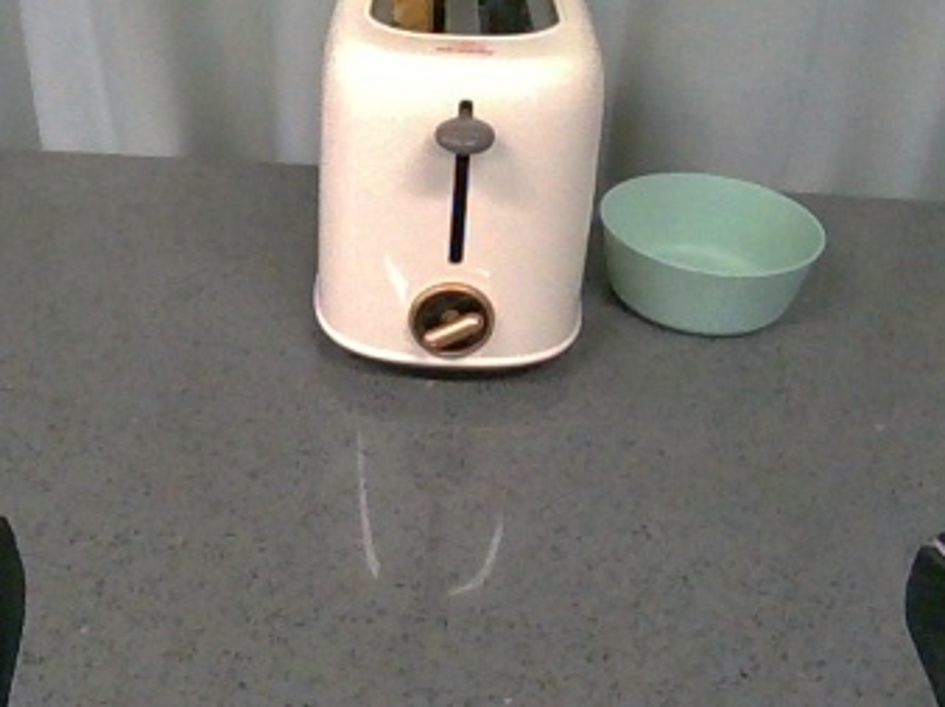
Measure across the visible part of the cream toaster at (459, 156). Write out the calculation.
True size ≈ 12.3 cm
Endpoints: (322, 151), (596, 162)
Size in the image = √((596 - 322)² + (162 - 151)²) = 274 px
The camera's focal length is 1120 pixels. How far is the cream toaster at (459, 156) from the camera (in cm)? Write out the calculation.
Depth = focal length · true size / size in the image = 1120 · 12.3 / 274 = 50.3 cm
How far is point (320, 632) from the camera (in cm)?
41.5
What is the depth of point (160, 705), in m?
0.386
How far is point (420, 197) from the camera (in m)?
0.494
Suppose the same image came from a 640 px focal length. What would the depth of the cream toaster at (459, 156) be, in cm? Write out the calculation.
Depth = focal length · true size / size in the image = 640 · 12.3 / 274 = 28.7 cm
